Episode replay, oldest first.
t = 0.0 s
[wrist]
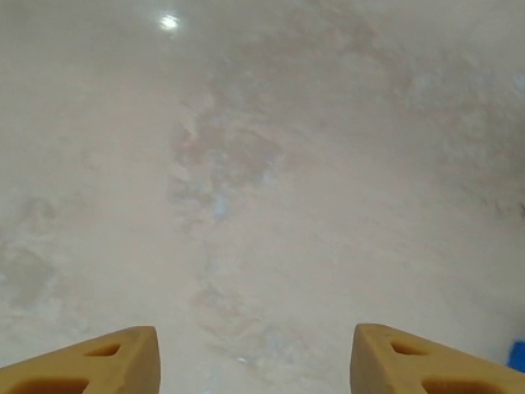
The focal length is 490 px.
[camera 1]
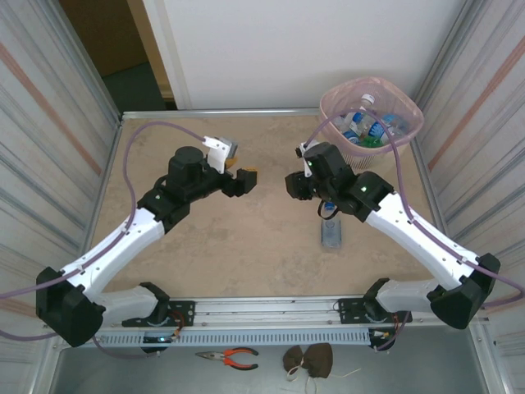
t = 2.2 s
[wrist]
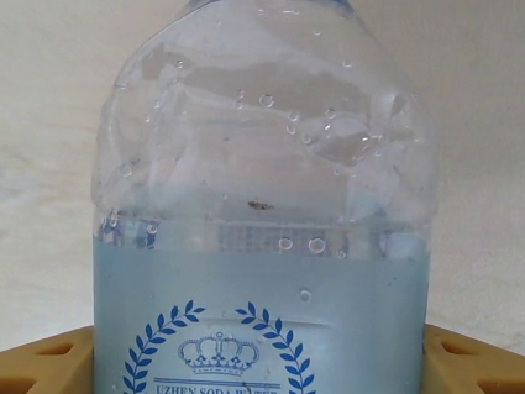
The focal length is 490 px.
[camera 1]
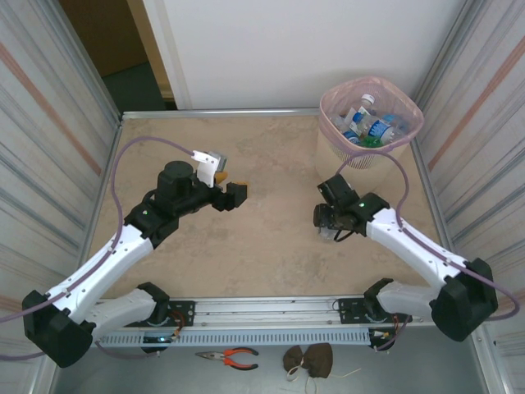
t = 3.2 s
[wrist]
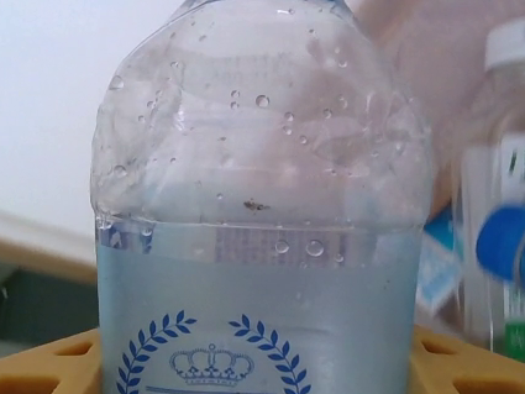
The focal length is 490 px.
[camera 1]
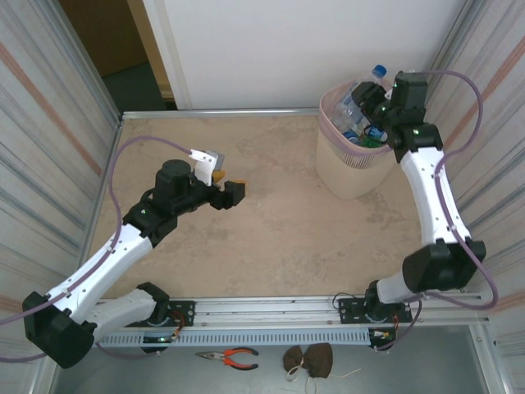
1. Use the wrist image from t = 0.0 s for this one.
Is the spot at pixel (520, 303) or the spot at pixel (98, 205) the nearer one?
The spot at pixel (520, 303).
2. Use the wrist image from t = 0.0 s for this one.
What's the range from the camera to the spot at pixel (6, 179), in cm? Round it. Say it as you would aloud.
Forty-one centimetres.
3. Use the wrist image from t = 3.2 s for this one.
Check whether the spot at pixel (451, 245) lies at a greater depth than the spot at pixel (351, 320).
Yes.
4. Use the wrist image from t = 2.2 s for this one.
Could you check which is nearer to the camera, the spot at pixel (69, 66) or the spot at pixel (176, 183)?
The spot at pixel (176, 183).
